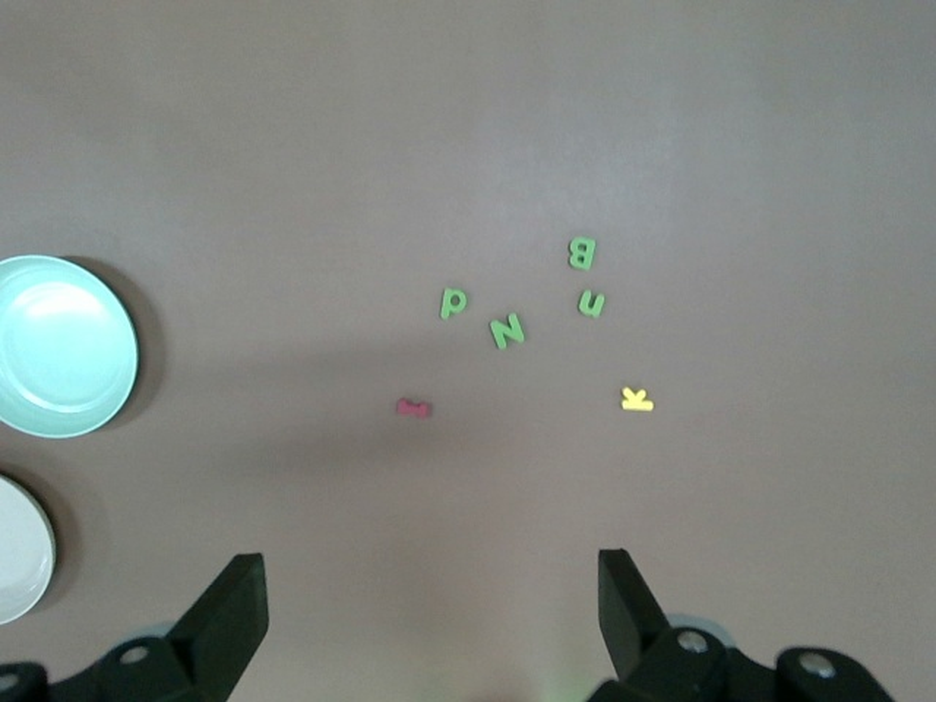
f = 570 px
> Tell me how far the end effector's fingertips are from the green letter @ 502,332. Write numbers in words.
Forty-three centimetres.
